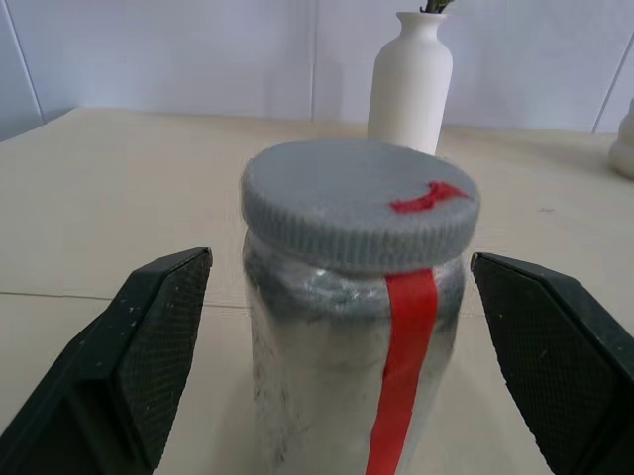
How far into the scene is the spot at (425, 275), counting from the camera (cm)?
Maybe 6.9 cm.
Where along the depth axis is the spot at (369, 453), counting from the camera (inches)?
3.4 in, roughly.
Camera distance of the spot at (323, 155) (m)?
Roughly 0.085 m from the viewpoint.
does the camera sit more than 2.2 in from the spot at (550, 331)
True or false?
true
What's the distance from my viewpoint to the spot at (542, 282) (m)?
Close to 0.073 m.
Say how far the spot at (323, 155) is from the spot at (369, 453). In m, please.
~0.067 m
